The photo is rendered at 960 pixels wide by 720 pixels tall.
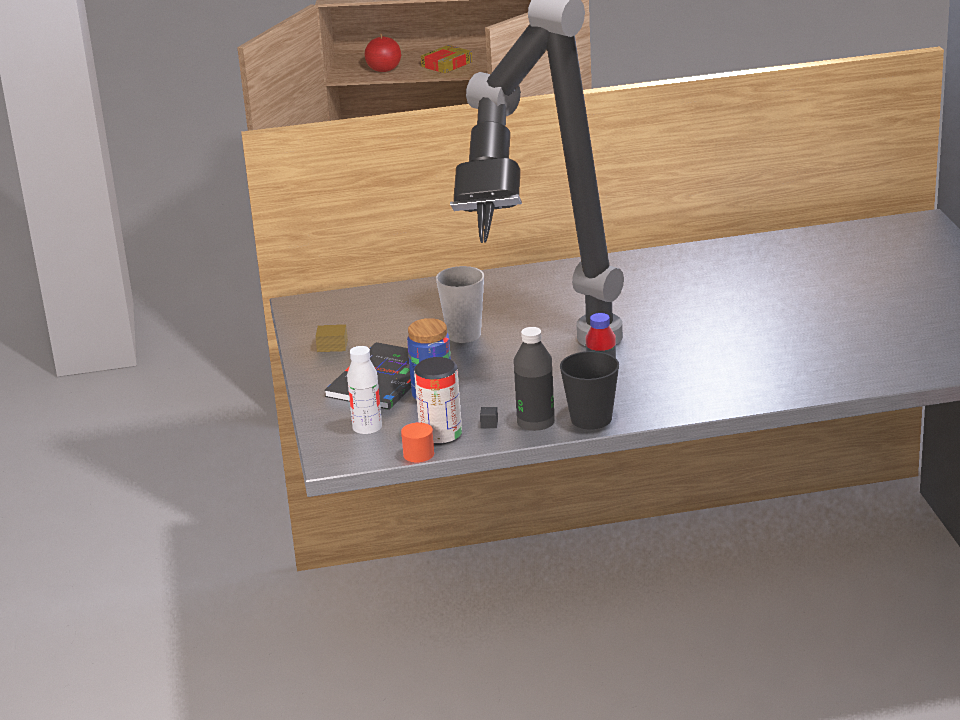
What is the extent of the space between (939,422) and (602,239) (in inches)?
39.55

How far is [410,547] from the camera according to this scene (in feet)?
12.480

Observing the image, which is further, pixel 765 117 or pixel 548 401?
pixel 765 117

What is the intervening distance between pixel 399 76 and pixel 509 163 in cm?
131.2

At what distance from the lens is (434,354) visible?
9.843 ft

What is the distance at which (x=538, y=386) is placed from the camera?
2.919 meters

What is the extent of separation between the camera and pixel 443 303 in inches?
125.88

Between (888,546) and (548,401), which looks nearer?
(548,401)

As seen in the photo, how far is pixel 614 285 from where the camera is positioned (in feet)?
10.295

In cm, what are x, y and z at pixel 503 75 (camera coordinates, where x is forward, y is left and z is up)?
(294.7, -3.6, 44.0)

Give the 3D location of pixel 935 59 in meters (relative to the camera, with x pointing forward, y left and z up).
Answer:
(3.516, -0.840, 0.554)

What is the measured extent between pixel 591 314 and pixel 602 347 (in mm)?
151

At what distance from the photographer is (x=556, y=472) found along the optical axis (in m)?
3.785

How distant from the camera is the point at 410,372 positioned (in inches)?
119.74

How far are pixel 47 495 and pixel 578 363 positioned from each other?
1.579 metres

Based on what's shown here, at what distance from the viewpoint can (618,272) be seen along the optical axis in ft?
10.291

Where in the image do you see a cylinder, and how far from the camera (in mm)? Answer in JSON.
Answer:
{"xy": [417, 442], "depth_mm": 2877}
